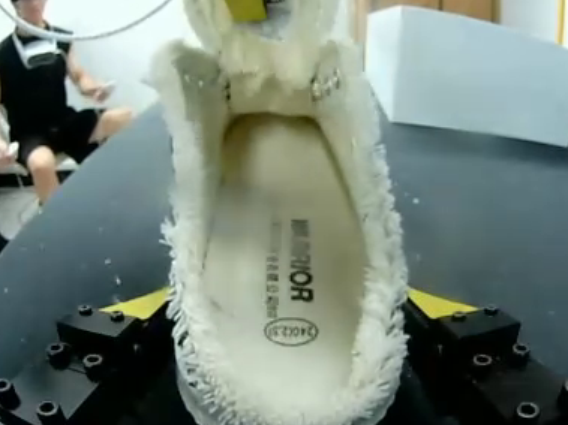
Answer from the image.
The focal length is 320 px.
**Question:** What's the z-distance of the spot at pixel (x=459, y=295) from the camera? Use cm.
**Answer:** I'd estimate 13.4 cm.

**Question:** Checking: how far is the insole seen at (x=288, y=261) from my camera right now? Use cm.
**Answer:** 12.4 cm from the camera.

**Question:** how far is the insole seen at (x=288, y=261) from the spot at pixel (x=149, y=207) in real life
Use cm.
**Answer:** The distance is about 12.3 cm.

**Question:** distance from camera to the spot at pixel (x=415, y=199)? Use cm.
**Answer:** That's 20.9 cm.

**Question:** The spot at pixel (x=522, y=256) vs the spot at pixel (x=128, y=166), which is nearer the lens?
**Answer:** The spot at pixel (x=522, y=256) is the nearer one.

